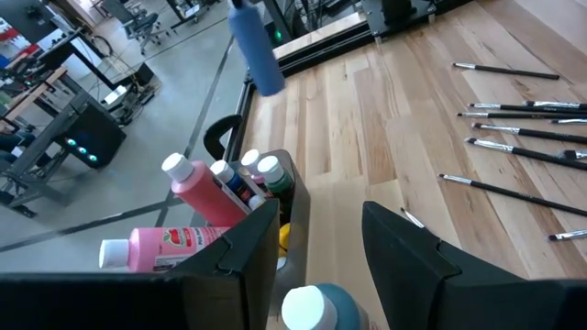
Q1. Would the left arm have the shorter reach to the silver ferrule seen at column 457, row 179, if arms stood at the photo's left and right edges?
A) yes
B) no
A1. B

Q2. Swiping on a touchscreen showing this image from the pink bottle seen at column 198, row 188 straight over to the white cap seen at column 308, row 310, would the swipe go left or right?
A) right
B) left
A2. A

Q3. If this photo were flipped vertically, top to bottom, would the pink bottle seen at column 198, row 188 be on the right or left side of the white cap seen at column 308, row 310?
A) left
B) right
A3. A

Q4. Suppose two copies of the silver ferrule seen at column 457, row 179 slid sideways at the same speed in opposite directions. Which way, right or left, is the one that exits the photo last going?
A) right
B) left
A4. B

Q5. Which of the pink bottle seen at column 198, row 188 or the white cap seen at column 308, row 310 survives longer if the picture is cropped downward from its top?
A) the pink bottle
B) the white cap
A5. B

